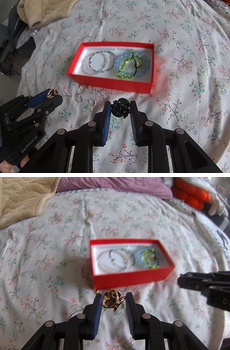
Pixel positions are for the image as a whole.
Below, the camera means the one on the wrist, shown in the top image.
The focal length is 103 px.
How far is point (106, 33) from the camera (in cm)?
31.1
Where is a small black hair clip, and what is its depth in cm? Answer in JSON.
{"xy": [120, 109], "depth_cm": 12.0}
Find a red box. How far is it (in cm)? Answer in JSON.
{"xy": [110, 84], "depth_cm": 20.9}
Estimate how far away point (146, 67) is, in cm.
20.0
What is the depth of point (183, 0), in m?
0.28
